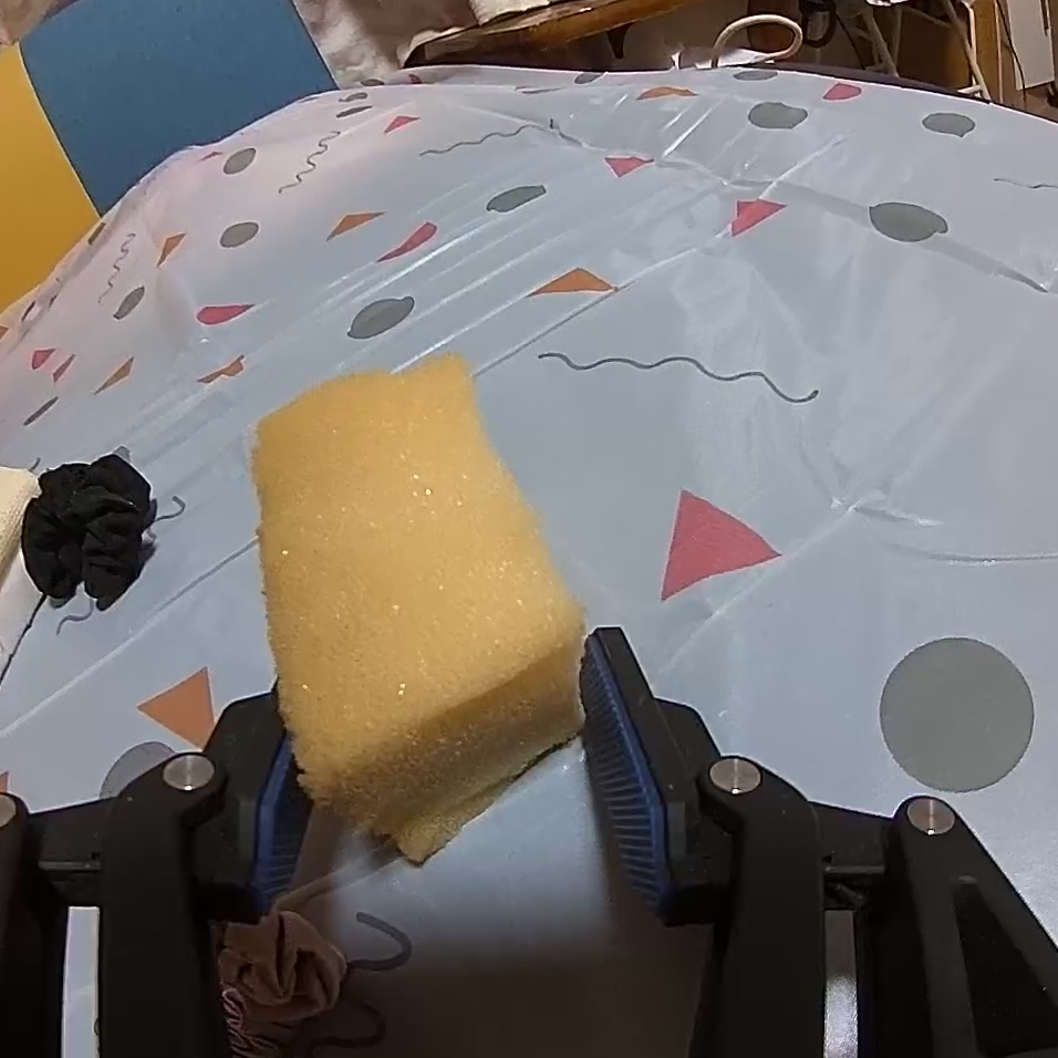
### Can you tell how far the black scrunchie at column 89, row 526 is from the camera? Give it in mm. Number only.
200

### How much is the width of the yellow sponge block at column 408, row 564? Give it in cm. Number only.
4.4

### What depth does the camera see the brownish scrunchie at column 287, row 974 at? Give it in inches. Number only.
3.1

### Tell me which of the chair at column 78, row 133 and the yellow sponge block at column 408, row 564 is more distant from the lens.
chair

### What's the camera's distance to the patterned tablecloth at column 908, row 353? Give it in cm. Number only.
15.7

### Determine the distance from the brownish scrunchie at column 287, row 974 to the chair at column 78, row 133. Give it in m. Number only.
0.986

